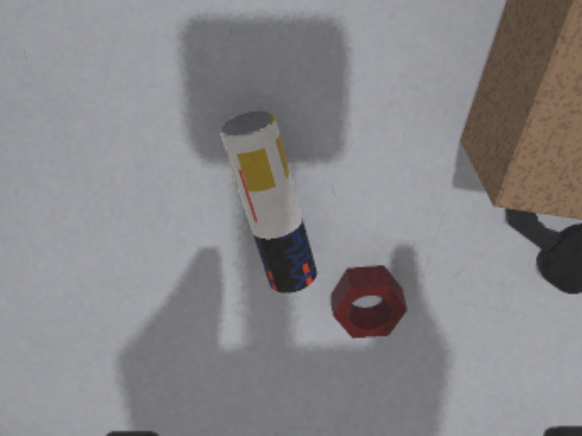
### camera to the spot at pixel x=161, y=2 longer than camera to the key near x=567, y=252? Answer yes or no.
No.

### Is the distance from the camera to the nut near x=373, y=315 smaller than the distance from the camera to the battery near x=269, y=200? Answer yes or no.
No.

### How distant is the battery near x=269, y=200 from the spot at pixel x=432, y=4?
62 millimeters.

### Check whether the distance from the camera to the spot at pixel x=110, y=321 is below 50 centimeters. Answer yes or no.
Yes.

